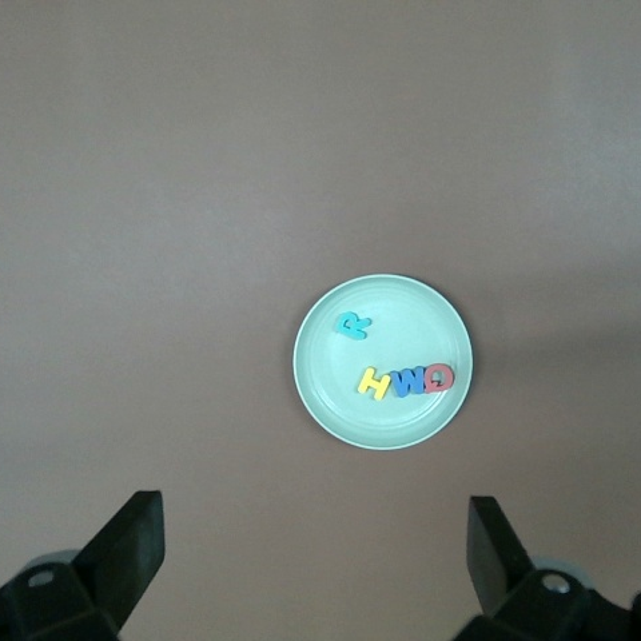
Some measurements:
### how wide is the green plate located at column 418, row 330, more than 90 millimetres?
Yes

